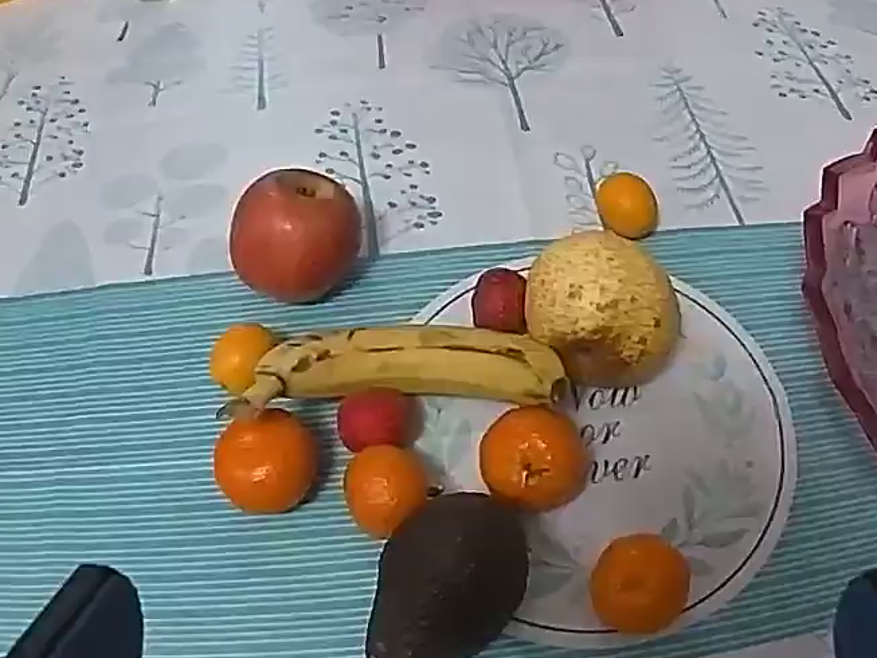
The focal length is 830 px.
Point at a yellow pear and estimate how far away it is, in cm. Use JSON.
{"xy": [602, 308], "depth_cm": 34.0}
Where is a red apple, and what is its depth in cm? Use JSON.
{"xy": [297, 234], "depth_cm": 38.1}
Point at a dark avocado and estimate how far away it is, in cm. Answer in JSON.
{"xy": [447, 590], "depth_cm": 28.6}
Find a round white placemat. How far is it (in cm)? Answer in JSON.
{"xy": [733, 453], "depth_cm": 37.3}
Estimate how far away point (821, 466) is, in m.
0.369
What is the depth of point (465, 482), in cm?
36.6
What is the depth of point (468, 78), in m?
0.520
